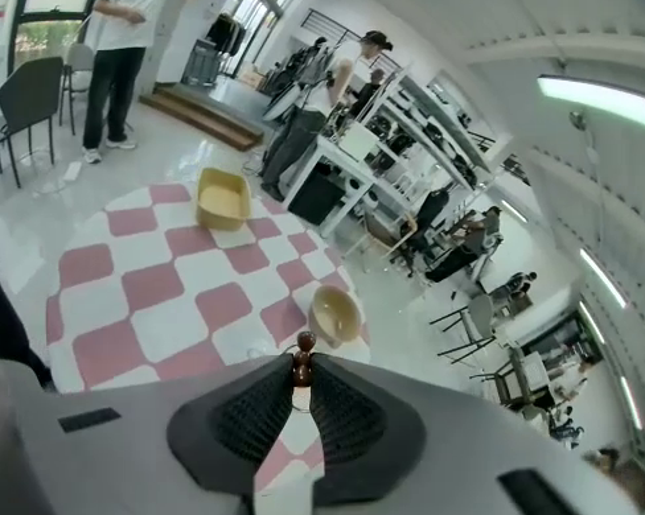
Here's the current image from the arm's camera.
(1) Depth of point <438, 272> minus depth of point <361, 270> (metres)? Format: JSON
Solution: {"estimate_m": 0.89}
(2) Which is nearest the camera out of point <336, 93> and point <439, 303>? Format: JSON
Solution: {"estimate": "point <336, 93>"}
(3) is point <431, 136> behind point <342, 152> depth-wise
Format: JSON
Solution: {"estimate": true}
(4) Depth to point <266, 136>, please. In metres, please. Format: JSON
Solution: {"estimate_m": 2.81}
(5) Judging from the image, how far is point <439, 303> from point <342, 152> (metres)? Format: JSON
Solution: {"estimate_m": 2.58}
